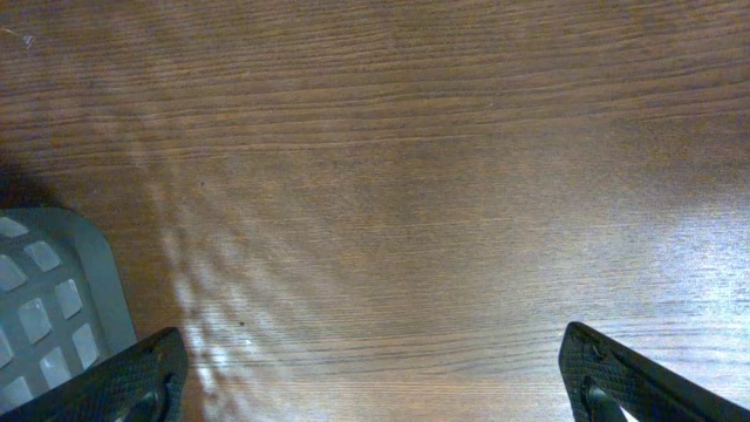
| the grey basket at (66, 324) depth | 22.1 cm |
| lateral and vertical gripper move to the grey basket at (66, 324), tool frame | 18.2 cm left, then 8.5 cm down |
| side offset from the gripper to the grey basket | 18.2 cm left |
